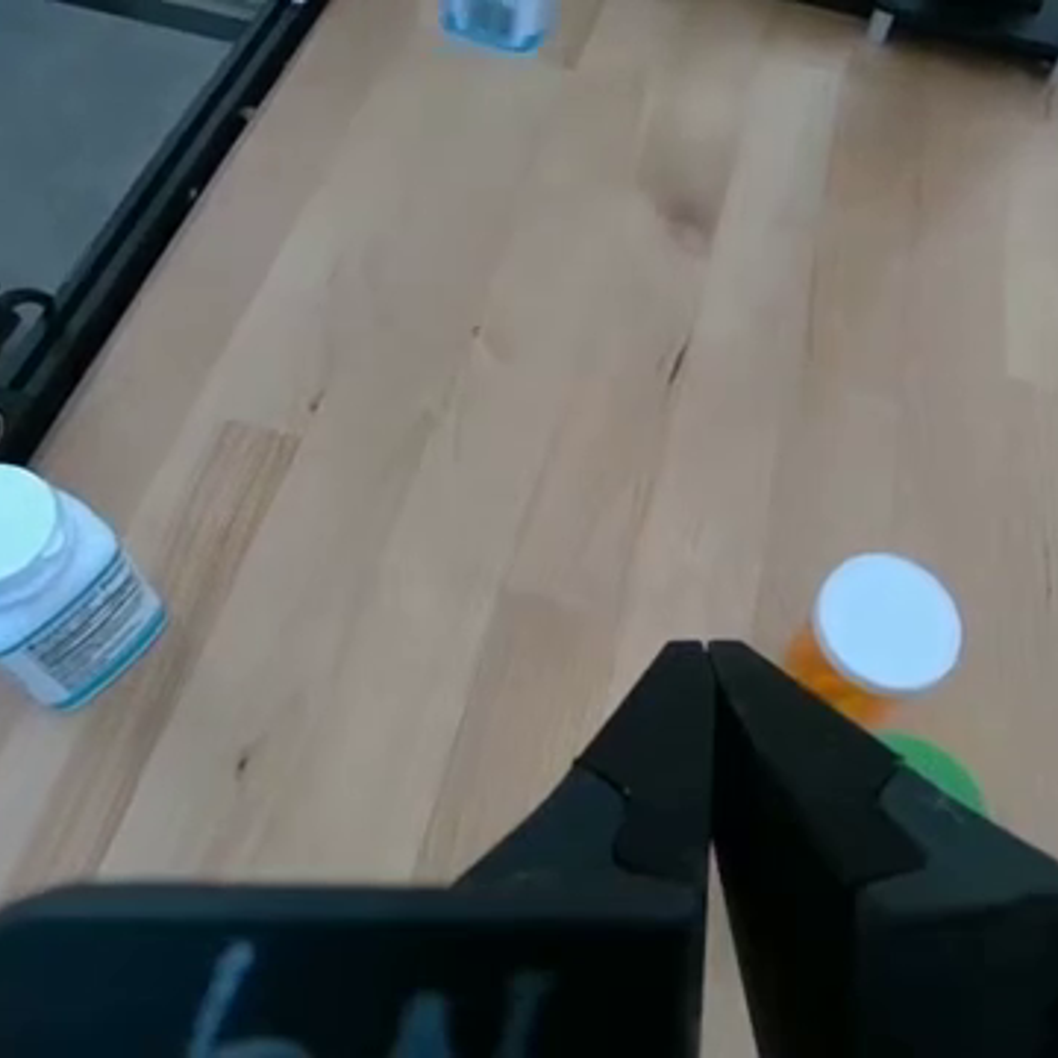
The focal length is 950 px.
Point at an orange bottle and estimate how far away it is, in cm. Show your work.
Position in the image: (874, 650)
Edges: (818, 595), (938, 679)
Apparent span = sqrt((938 - 818)^2 + (679 - 595)^2) = 146 px
Real span ≈ 4.2 cm
Depth = focal length * real span / apparent span = 950 * 4.2 / 146 = 27.3 cm
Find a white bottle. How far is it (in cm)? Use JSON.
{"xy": [36, 592], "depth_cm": 26.4}
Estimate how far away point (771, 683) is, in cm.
9.0
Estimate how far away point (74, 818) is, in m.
0.30
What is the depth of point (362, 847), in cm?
30.3
